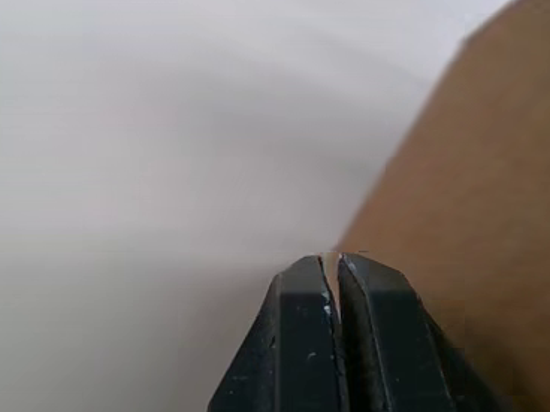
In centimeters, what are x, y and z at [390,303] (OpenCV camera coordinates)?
(1.4, 1.2, 7.2)

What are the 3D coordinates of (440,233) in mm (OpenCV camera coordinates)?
(27, 5, 96)

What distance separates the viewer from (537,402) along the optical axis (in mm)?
71

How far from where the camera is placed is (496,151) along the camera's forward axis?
0.286ft

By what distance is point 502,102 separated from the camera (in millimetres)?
89

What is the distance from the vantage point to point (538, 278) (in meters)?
0.072

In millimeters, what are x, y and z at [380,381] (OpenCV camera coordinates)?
(11, 19, 63)

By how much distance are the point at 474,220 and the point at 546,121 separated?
0.058 feet

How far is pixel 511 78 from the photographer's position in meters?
0.089

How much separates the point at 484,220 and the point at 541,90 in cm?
2.0

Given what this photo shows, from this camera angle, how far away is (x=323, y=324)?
0.070m

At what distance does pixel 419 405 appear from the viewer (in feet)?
0.197

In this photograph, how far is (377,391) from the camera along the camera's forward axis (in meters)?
0.062

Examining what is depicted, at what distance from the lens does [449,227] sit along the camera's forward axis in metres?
0.094
